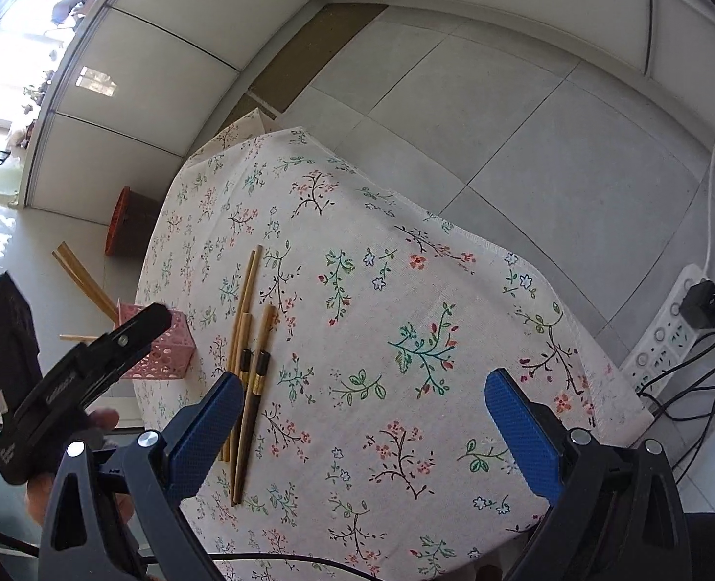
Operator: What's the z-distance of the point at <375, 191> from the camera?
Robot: 0.249 m
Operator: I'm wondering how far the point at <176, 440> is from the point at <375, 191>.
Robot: 0.232 m
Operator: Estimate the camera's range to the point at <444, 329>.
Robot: 0.168 m
